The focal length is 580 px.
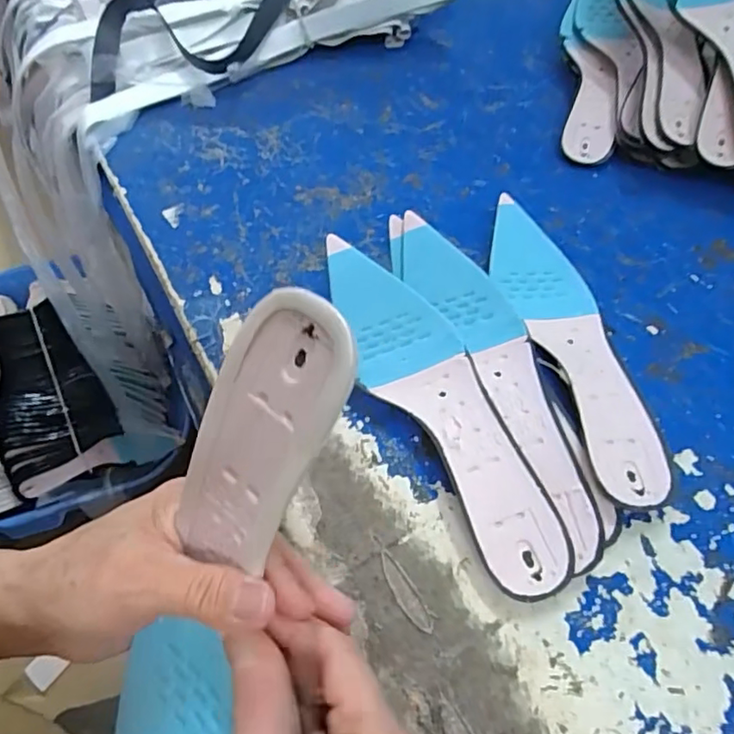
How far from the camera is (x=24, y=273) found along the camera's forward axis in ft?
3.650

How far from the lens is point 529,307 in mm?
434

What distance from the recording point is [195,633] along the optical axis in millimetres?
261

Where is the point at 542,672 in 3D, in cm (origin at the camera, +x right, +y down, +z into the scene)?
(9.1, 15.9, 30.0)

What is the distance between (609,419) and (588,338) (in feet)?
0.251

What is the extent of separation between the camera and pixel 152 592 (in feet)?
0.717

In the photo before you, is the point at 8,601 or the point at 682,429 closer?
the point at 8,601

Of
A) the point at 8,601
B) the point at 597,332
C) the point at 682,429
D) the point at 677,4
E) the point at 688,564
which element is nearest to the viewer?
the point at 8,601

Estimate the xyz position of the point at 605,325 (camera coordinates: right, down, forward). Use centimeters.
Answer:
(17.9, -3.1, 43.1)

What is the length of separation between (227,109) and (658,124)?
41.8 cm

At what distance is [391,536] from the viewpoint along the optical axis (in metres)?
0.344

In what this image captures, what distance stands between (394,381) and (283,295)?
0.608 ft

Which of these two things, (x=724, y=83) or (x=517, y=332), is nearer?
(x=517, y=332)

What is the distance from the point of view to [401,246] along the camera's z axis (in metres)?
0.421

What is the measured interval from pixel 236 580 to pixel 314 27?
62.0cm

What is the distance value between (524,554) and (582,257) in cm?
26.3

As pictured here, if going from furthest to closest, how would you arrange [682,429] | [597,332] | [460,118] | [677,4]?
[460,118], [677,4], [597,332], [682,429]

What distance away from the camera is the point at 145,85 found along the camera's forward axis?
0.595 m

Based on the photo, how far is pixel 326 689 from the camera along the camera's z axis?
213mm

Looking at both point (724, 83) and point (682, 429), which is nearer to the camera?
point (682, 429)

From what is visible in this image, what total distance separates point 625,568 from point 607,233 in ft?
0.933

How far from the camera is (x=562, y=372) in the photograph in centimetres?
38.1

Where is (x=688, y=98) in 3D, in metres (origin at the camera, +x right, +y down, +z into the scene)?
(0.275, -0.230, 0.493)
